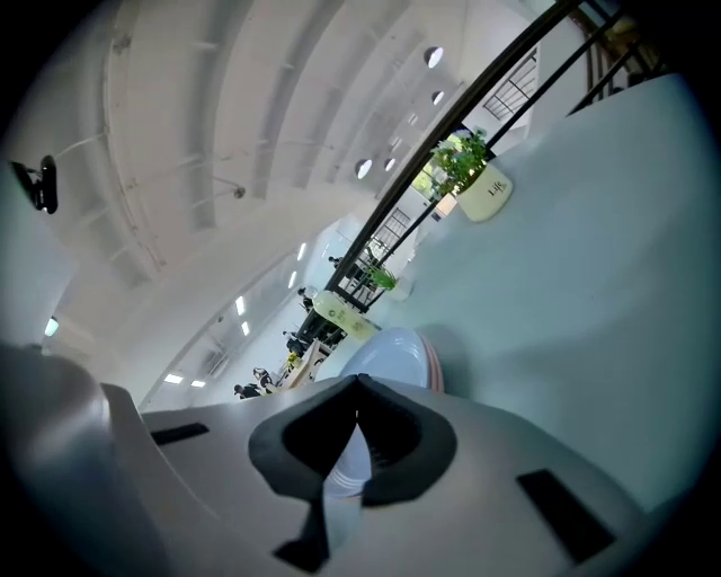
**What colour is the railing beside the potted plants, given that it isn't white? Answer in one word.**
Black

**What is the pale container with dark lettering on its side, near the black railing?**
a flower pot

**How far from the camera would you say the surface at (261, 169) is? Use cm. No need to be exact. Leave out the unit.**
281

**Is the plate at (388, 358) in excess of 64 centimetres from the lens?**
no

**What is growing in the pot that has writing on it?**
a leafy green plant

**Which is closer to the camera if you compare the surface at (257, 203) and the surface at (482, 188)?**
surface at (482, 188)

